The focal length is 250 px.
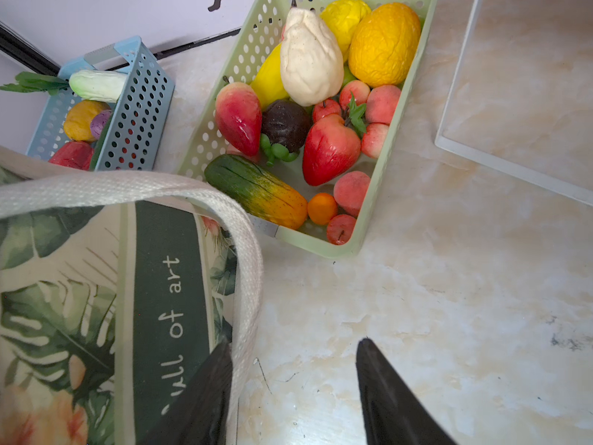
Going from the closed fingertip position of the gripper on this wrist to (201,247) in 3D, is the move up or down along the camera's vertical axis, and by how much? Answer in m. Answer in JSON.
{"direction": "up", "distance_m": 0.025}

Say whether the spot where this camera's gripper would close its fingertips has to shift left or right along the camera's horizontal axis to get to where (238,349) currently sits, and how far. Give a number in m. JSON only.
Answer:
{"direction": "left", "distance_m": 0.034}

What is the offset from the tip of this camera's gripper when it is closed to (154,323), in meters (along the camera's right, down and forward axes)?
(-0.099, 0.021, 0.083)

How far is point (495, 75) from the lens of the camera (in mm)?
260

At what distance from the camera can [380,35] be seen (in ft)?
0.78

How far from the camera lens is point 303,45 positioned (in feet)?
0.78

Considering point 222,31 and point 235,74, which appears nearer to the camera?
point 235,74

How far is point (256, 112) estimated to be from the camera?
262 millimetres

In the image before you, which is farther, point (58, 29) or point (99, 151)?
point (58, 29)

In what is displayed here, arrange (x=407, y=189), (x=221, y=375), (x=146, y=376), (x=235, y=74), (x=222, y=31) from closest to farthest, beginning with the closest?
(x=221, y=375)
(x=146, y=376)
(x=407, y=189)
(x=235, y=74)
(x=222, y=31)

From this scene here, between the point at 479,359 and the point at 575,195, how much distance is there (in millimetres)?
153

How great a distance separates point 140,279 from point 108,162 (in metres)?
0.25

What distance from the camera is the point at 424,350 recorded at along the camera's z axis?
0.23 metres

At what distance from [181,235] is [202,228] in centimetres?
2.2

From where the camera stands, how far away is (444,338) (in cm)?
22.2

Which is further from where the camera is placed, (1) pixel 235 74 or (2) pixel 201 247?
(1) pixel 235 74

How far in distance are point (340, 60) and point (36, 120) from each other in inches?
29.20

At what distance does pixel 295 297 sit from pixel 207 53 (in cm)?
43.2

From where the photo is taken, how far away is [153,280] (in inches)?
7.38

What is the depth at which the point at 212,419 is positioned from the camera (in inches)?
3.07

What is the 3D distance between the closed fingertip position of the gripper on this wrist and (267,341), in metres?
0.20

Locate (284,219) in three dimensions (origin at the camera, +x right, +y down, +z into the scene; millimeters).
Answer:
(-13, -3, 264)

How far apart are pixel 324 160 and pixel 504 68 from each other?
0.21 metres

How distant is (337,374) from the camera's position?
24.4 centimetres

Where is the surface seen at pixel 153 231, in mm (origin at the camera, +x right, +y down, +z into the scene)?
(-113, 7, 196)

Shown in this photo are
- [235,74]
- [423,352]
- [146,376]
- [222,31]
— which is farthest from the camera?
[222,31]

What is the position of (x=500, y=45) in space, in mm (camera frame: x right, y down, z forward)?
(221, -180, 266)
